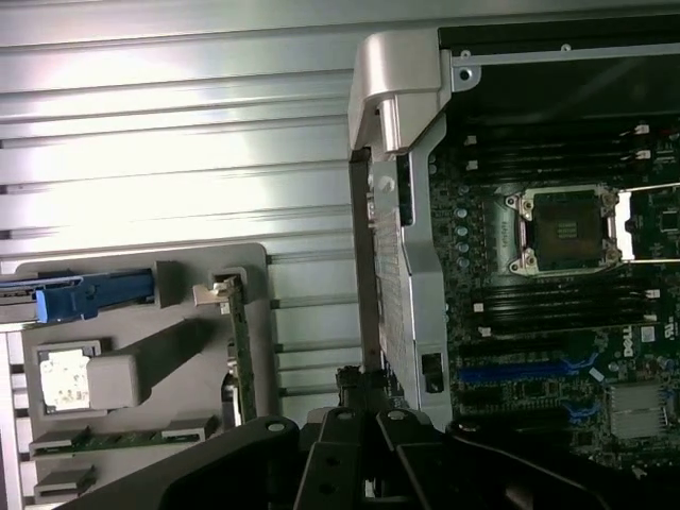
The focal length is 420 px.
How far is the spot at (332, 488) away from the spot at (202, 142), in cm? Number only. 34.4
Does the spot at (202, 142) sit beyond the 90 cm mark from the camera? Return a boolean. False
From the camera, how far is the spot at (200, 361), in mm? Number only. 365
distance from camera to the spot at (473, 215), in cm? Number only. 35.3
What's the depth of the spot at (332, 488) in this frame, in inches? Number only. 2.9
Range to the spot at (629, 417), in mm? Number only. 353
